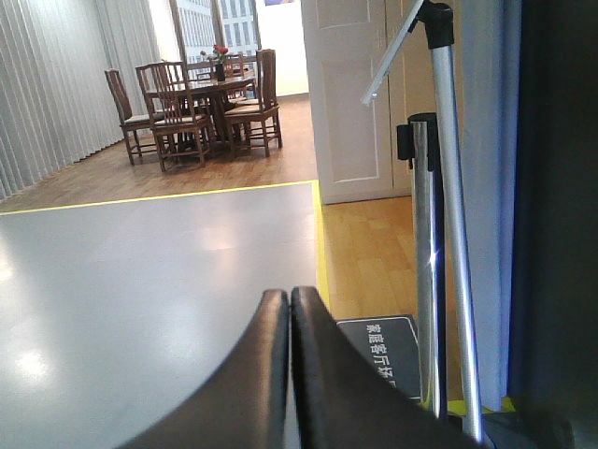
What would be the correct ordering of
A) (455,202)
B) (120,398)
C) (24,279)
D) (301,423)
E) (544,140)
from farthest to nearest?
1. (24,279)
2. (120,398)
3. (544,140)
4. (455,202)
5. (301,423)

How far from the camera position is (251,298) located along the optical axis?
2299mm

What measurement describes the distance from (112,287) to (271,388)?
256.6cm

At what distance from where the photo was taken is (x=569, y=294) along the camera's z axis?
0.90m

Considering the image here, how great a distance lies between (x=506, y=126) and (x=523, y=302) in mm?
413

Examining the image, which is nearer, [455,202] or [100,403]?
[455,202]

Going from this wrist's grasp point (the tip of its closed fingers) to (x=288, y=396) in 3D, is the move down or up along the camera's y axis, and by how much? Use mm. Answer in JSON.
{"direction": "down", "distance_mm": 153}

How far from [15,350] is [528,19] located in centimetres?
221.4

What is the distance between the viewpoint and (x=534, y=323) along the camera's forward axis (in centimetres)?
105.3

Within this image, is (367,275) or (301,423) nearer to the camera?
(301,423)

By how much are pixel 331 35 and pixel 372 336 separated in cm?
190.8

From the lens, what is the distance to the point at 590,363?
2.792 ft

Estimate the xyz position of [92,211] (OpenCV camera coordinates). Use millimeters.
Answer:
(-1545, 44, 3718)

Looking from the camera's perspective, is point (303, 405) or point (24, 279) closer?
point (303, 405)

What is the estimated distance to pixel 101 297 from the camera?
2355 millimetres

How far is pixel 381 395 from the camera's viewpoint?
0.07 m

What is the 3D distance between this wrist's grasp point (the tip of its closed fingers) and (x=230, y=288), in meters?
2.18

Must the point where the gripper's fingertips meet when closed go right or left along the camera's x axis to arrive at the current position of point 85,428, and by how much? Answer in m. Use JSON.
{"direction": "left", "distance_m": 0.701}

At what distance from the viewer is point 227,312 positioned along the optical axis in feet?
6.80

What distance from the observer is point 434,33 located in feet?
1.96

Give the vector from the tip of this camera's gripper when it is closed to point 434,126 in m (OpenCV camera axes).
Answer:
(0.276, -0.179, 0.752)

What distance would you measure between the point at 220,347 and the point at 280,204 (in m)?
1.54

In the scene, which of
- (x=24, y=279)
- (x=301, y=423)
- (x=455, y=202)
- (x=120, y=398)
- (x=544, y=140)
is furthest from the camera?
(x=24, y=279)

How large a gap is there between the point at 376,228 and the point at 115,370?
5.115 feet

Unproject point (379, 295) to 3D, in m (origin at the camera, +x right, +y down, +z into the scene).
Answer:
(0.413, 0.395, 2.065)

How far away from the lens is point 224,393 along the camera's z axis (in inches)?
2.86

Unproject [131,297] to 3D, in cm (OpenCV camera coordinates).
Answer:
(-77.5, 45.6, 232.2)
